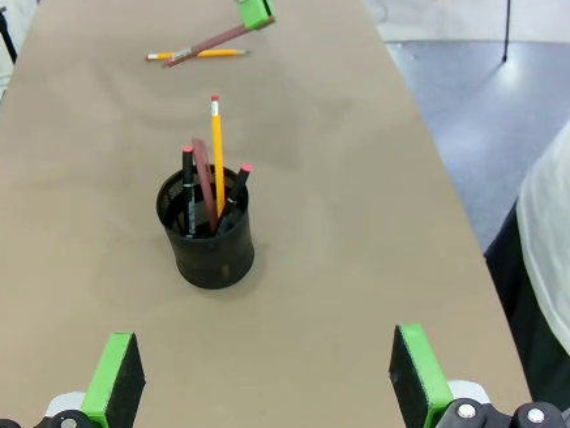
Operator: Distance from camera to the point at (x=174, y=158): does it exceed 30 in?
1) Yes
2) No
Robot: 2
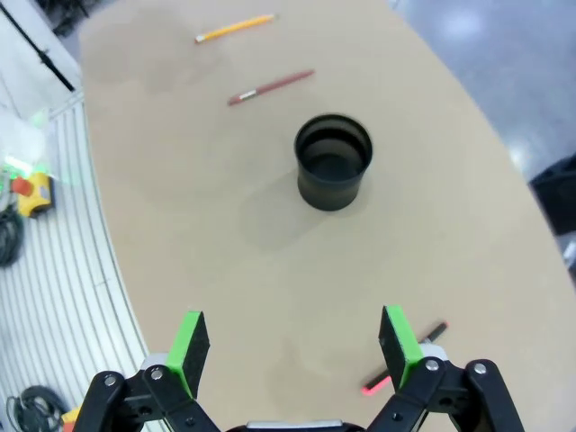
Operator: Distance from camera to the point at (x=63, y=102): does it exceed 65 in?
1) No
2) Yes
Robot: 1
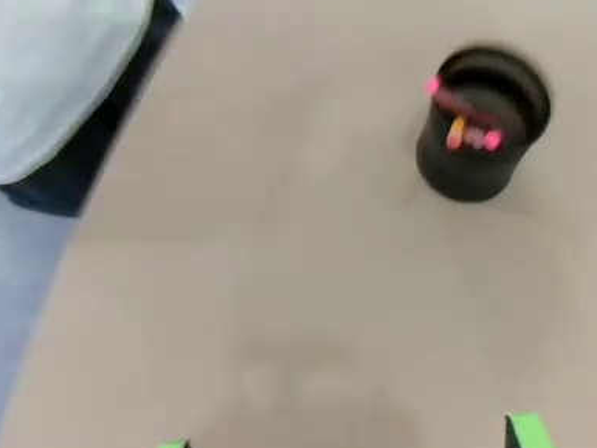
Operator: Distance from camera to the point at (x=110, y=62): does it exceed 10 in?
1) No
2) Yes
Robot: 2
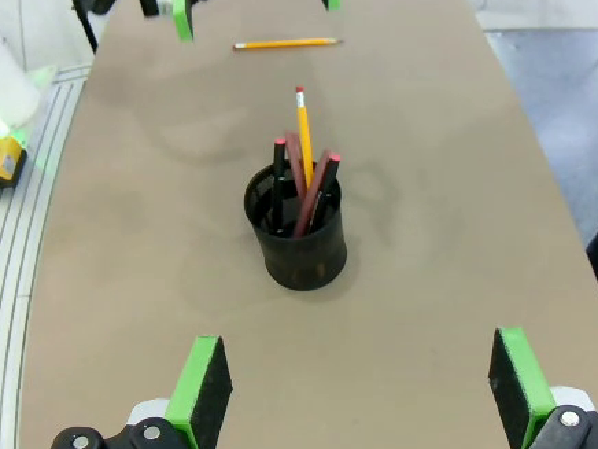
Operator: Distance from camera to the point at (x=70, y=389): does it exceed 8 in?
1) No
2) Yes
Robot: 2
